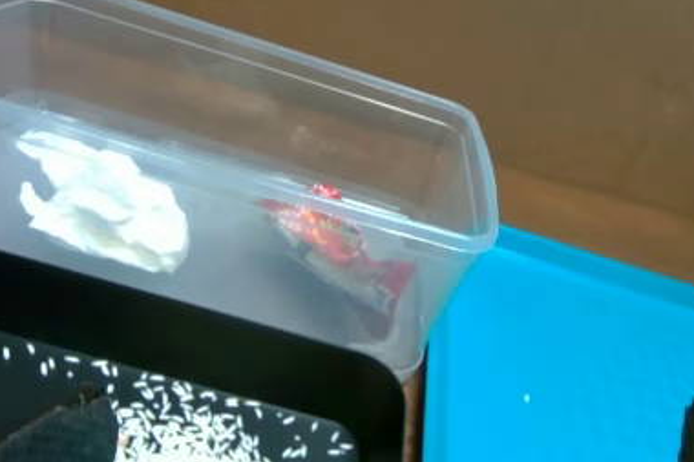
the white tissue at (x=114, y=216) side relative to gripper (left/right) ... left
jaw tips to the white tissue at (x=114, y=216) forward along the gripper's pointing direction (centimetres) ... 17.4
